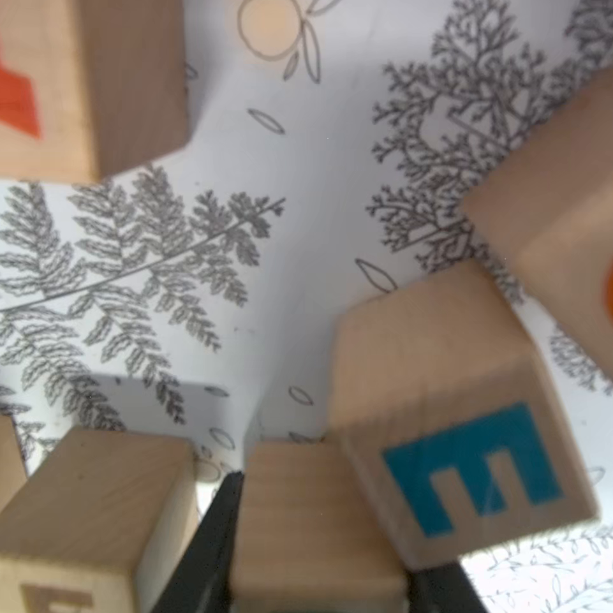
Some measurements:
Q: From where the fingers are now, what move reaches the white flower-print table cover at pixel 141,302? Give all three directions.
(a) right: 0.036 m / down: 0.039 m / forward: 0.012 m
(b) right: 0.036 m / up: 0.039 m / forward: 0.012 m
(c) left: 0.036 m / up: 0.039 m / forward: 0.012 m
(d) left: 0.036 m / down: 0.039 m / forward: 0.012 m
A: c
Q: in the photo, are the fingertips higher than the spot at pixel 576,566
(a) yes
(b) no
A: a
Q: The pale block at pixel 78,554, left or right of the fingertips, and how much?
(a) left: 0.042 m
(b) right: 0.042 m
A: a
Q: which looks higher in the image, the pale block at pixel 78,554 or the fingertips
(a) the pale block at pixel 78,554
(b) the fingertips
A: b
